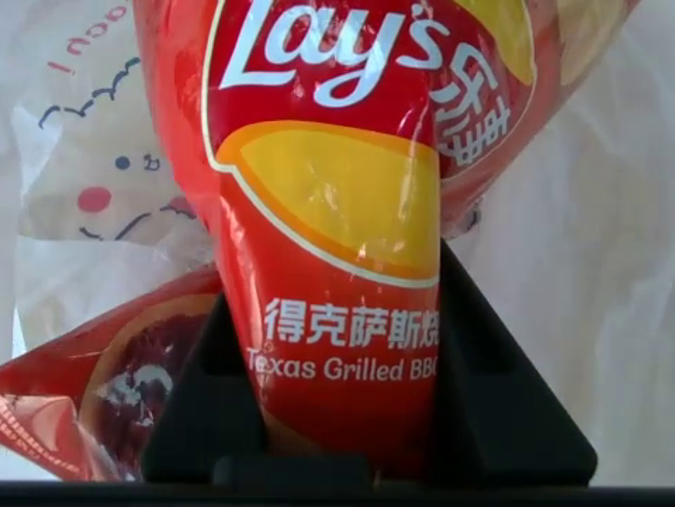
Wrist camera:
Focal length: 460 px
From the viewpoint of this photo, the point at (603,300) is 21.4 centimeters away.
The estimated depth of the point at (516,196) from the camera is 22.7 centimeters.
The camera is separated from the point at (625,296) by 21.1 centimeters.
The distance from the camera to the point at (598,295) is 21.4 centimeters.
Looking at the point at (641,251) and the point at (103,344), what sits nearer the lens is the point at (103,344).
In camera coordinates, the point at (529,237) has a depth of 22.4 centimeters.
